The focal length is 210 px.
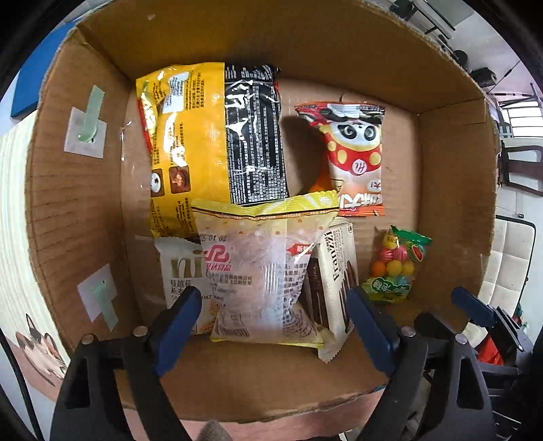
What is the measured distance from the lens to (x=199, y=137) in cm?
11.6

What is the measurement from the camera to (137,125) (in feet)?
0.43

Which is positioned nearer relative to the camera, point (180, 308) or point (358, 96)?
point (180, 308)

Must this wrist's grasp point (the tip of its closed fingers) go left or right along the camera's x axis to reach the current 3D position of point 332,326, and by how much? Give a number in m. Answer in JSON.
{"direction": "right", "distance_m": 0.043}

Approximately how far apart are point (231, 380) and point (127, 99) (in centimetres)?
23.4

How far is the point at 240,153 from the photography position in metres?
0.12

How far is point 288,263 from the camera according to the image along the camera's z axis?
110 millimetres

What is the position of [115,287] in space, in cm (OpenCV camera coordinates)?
(-13.2, 4.7, 13.3)

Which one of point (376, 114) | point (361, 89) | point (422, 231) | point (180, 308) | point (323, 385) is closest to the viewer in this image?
point (180, 308)

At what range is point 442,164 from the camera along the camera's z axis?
161 mm

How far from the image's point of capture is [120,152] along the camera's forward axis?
13.2 centimetres

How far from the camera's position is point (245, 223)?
0.338 ft

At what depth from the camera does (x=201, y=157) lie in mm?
120

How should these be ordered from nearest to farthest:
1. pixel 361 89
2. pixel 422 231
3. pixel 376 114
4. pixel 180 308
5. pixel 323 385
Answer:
pixel 180 308 → pixel 323 385 → pixel 376 114 → pixel 361 89 → pixel 422 231

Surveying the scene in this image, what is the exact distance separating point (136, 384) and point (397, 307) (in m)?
0.23

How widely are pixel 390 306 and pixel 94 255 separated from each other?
27.9 centimetres

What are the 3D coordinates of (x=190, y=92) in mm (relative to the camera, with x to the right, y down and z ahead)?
(-54, -91, 108)

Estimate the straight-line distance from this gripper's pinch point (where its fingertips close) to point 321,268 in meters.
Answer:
0.04

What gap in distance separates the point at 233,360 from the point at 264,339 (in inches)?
1.32

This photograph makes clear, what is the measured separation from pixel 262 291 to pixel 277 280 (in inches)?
0.40

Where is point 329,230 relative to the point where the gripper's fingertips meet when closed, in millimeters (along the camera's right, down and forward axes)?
(40, -35, 12)

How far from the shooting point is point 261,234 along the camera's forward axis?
0.342 feet

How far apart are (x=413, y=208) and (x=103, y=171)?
0.995 ft

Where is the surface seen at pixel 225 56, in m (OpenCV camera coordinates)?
(-0.037, -0.137, 0.118)

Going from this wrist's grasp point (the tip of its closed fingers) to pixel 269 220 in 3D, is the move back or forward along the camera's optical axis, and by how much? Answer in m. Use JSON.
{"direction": "back", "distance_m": 0.027}

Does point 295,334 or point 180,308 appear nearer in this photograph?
point 180,308

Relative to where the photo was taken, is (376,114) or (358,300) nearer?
(358,300)
